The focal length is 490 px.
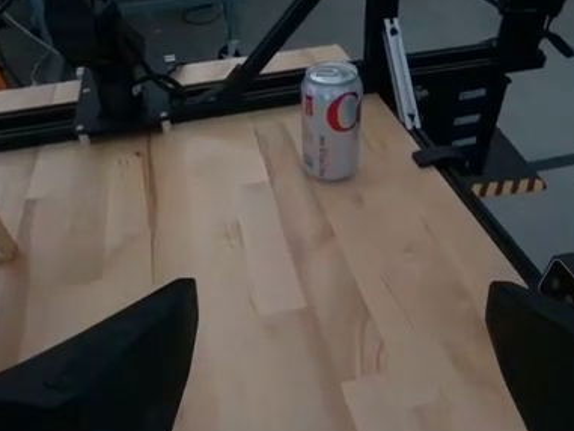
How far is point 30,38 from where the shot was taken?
2.937m

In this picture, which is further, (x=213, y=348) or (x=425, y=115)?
(x=425, y=115)

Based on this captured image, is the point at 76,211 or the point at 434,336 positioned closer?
the point at 434,336

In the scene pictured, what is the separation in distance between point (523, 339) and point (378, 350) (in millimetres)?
315

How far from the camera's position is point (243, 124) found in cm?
67.4

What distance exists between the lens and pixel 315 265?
469 millimetres

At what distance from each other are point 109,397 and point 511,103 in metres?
2.668

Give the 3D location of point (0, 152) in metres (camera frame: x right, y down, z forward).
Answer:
(-0.372, -0.081, 0.650)

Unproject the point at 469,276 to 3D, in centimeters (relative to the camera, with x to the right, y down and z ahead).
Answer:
(17.1, 5.7, 44.8)

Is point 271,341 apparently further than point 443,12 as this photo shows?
No

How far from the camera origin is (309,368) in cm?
38.6

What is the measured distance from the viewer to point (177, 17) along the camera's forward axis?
3.361 metres

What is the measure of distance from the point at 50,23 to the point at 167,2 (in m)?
2.404

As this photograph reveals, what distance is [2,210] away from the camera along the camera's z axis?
56.0 cm

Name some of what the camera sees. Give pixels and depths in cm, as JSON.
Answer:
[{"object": "silver cola can", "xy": [333, 121], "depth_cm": 50.8}]

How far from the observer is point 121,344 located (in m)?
0.072

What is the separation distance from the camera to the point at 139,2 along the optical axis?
2.717 meters

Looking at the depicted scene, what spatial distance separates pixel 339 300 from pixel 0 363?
0.286 metres
